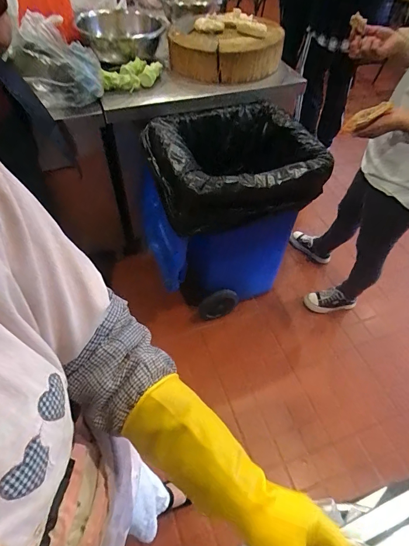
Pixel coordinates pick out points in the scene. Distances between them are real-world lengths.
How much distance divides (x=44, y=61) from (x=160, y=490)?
4.596 feet

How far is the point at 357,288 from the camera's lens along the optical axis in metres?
1.517

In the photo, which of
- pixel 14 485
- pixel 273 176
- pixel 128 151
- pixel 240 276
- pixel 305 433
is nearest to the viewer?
pixel 14 485

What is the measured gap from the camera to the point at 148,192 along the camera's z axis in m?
1.379

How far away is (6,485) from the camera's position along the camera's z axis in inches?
8.22

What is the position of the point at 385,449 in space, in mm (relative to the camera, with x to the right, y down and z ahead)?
(621, 605, 1210)

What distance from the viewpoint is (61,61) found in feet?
3.738

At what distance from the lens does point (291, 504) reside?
0.307m

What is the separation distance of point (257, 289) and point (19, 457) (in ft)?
4.423

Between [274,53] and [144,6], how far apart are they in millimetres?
1149

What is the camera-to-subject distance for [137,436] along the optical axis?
0.347 metres

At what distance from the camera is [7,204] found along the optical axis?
0.243 meters

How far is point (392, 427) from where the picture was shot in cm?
127.7

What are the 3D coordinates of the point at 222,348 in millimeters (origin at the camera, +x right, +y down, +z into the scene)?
(74, 310, 1456)

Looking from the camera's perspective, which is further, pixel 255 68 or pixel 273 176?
pixel 255 68

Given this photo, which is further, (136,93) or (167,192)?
(136,93)

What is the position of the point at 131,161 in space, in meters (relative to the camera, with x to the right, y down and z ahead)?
(-0.279, -0.424, 1.342)

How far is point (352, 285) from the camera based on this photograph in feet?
5.017

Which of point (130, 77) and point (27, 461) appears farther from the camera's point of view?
point (130, 77)

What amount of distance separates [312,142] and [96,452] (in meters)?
1.117

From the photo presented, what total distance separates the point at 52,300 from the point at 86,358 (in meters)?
0.081

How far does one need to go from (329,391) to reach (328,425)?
0.143m

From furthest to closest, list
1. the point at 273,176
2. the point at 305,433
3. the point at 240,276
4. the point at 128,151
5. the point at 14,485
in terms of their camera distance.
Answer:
the point at 240,276 → the point at 128,151 → the point at 305,433 → the point at 273,176 → the point at 14,485
